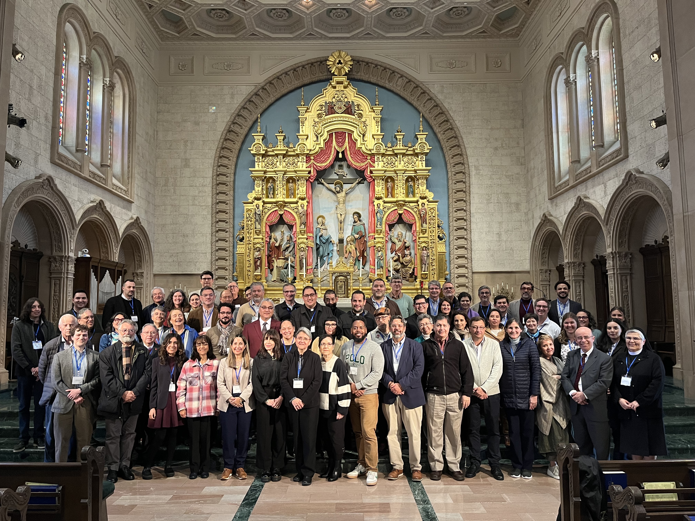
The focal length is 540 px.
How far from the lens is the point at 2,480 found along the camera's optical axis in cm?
359

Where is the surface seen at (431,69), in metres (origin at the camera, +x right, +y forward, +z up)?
(2.41, 15.59, 5.51)

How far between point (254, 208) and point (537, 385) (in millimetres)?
10497

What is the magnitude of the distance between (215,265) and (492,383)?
10562mm

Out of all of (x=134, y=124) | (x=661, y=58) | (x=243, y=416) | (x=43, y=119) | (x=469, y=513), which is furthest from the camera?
(x=134, y=124)

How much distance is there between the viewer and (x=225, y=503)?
16.7 ft

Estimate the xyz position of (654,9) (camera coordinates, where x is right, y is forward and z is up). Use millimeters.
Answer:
(5119, 9031, 4195)

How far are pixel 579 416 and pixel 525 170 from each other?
1074cm

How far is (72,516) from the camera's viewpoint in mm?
3580

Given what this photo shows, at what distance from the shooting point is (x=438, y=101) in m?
15.4

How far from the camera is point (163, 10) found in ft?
47.6

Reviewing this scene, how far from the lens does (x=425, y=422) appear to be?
21.3 feet

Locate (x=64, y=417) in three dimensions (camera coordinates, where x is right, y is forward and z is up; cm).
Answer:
(-292, 557, -162)

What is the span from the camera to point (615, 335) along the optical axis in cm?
602

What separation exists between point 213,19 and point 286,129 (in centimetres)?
352

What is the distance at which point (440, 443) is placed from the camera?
596 centimetres

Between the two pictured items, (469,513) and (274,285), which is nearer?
(469,513)

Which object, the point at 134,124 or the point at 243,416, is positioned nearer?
the point at 243,416

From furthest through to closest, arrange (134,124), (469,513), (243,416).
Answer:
(134,124) > (243,416) > (469,513)

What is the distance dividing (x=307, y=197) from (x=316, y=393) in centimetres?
980

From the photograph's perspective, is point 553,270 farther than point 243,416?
Yes

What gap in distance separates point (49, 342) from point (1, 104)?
349cm

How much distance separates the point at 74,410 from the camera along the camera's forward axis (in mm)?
5633
